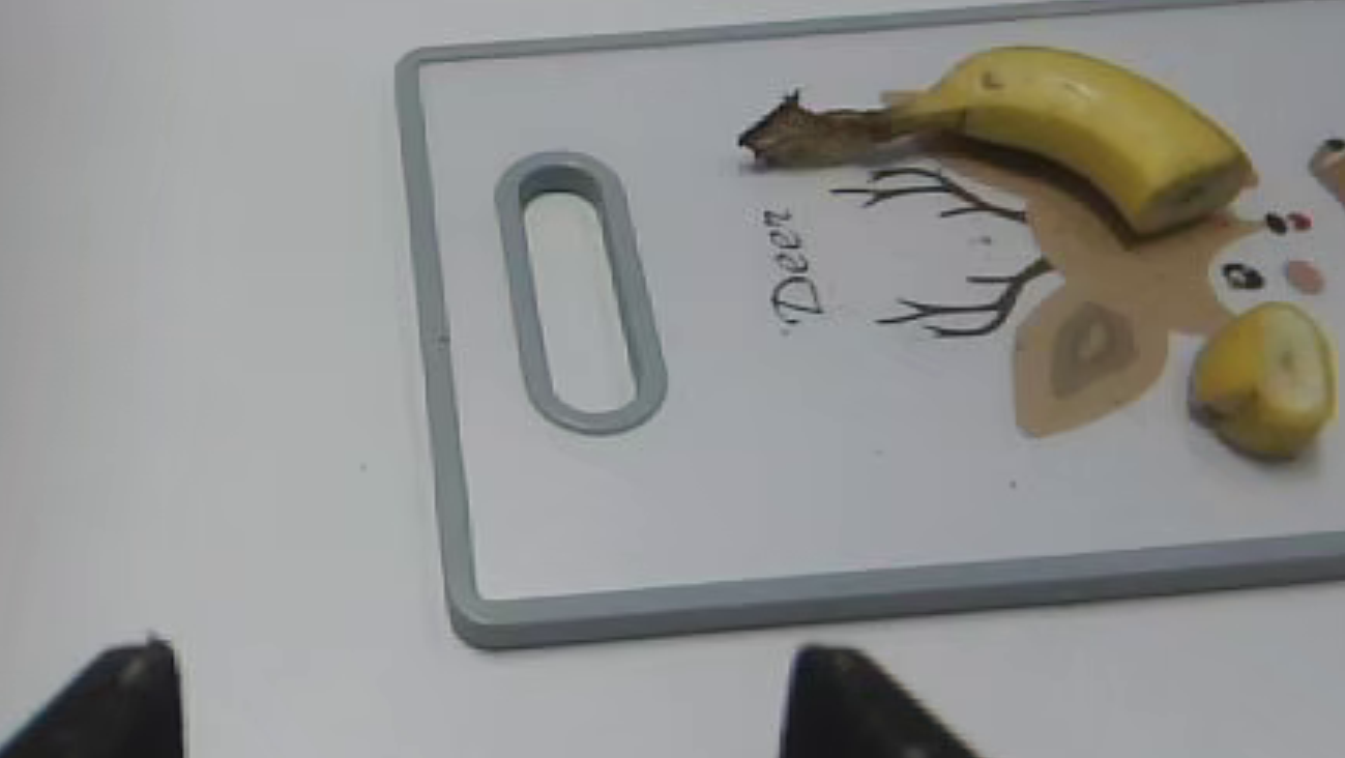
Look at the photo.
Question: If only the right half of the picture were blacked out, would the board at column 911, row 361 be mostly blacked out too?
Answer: Yes

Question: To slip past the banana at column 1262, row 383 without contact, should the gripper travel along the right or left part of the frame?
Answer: Left

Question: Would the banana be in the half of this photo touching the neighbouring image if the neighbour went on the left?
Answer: No

